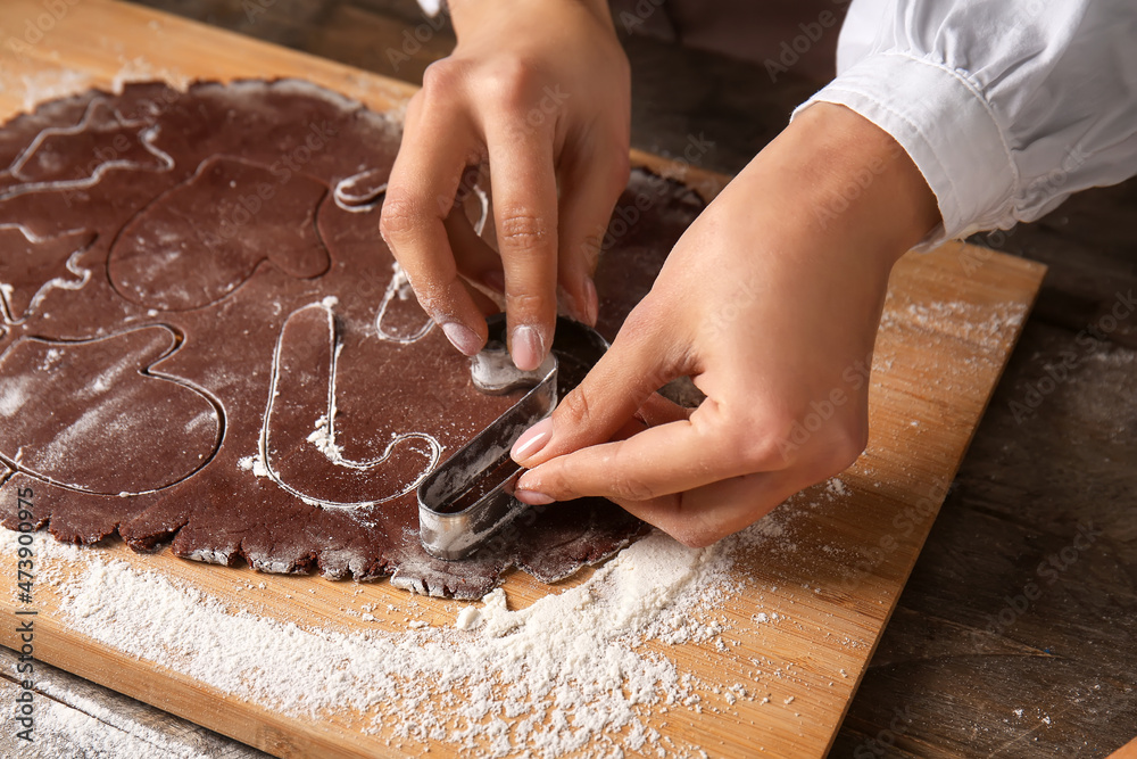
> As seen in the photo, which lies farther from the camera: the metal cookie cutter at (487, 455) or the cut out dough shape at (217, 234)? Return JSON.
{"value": "cut out dough shape"}
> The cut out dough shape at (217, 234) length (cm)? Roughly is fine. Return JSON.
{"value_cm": 9}
